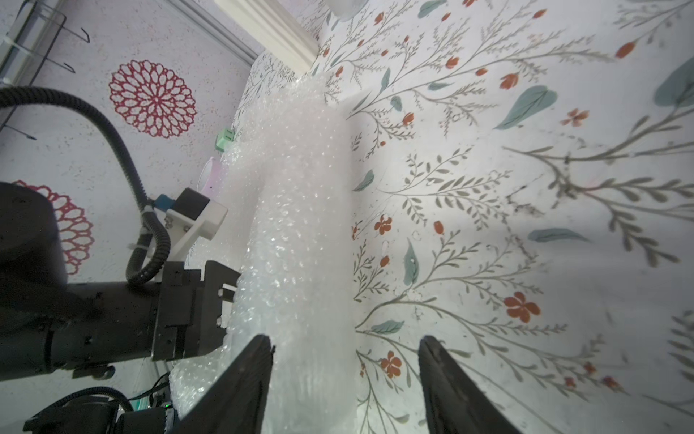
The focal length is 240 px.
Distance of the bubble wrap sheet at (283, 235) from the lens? That's 17.3 centimeters.
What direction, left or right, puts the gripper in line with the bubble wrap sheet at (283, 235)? Left.
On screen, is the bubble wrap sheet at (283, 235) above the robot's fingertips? Yes.
